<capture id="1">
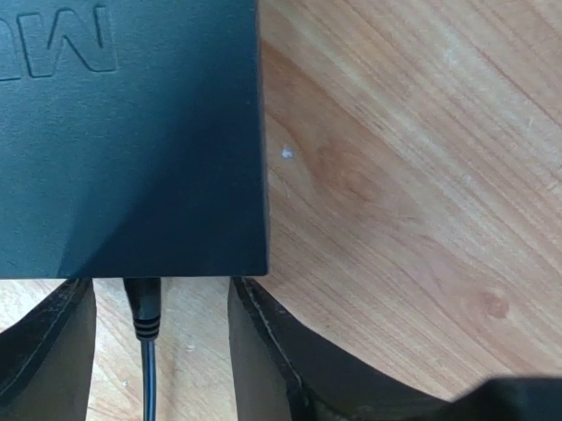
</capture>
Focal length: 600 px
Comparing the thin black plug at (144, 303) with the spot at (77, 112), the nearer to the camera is the spot at (77, 112).
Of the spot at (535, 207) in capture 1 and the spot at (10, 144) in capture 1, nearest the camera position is the spot at (10, 144) in capture 1.
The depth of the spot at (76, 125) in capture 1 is 0.106 meters.
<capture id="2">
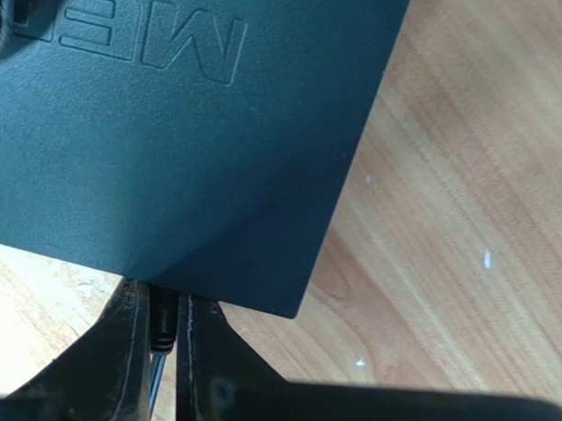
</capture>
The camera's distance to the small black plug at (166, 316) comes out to 0.120 meters.
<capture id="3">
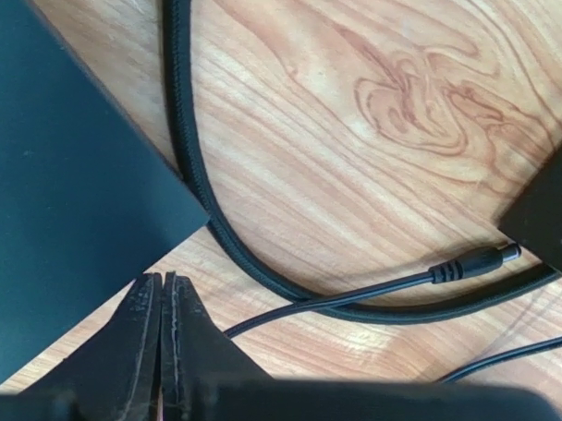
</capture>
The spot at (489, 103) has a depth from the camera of 0.191 meters.
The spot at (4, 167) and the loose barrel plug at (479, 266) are 0.165 meters apart.
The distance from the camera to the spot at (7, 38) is 0.101 meters.
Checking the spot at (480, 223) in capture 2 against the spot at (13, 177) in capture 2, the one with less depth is the spot at (13, 177) in capture 2.
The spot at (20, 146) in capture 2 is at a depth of 0.105 meters.
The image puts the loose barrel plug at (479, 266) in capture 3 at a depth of 0.220 meters.
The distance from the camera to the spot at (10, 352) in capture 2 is 0.158 meters.
